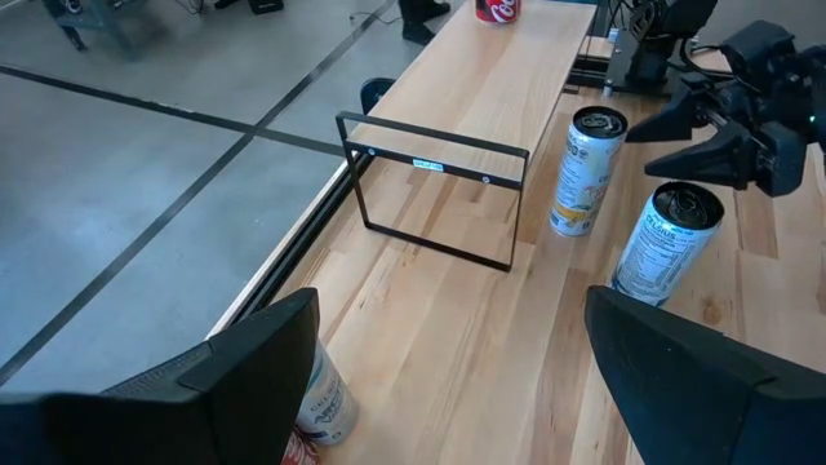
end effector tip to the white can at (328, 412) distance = 0.285 m.
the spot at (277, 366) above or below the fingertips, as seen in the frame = Below.
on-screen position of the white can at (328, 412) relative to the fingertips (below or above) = Below.
